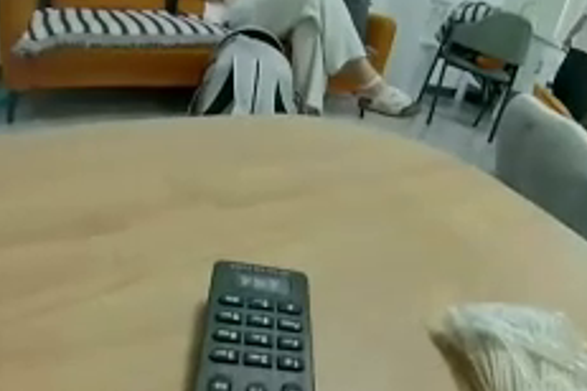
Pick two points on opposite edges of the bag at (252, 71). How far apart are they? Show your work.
Real span ≈ 28.4 cm
Edges: (207, 71), (290, 71)
Span in the image = 290 − 207 = 83 px
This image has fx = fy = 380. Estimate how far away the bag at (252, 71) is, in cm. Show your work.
Depth = focal length × real span ÷ span in the image = 380 × 28.4 ÷ 83 = 130.0 cm
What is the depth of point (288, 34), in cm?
143.3
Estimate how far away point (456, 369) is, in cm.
17.6
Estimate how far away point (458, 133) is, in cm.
224.9
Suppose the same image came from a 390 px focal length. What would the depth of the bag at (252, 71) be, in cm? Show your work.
Depth = focal length × real span ÷ span in the image = 390 × 28.4 ÷ 83 = 133.4 cm
